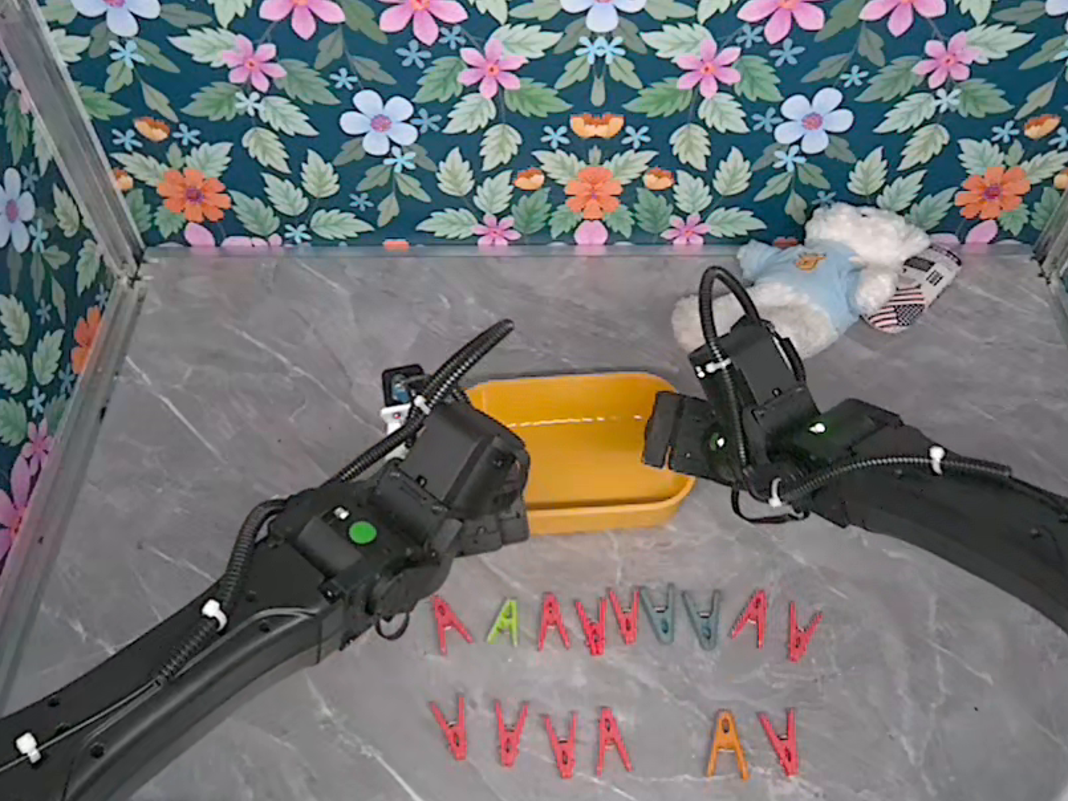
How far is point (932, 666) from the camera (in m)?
0.892
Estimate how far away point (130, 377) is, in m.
1.107
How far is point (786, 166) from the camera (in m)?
1.169
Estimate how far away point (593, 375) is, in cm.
108.1
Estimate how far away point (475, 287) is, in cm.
121.5
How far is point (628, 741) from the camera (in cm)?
85.6
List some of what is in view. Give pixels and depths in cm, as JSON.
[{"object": "orange clothespin lower row", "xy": [726, 736], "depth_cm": 84.3}, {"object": "red clothespin row", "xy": [443, 614], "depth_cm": 91.9}, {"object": "red clothespin row", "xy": [799, 638], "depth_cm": 90.1}, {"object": "patterned pouch near bear", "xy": [922, 276], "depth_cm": 115.5}]
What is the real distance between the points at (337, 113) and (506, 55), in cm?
20.8
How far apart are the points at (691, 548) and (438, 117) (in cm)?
55.7
